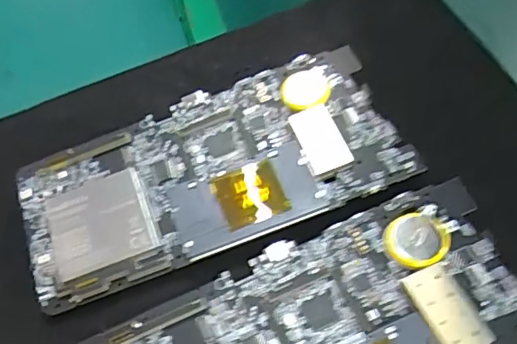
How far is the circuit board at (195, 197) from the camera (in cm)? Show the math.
Edges: (30, 266), (395, 128)
True size ≈ 16.0 cm
Size in the image = √((395 - 30)² + (266 - 128)²) = 390 px
Focal length ≈ 510 px
Depth = focal length · true size / size in the image = 510 · 16.0 / 390 = 20.9 cm
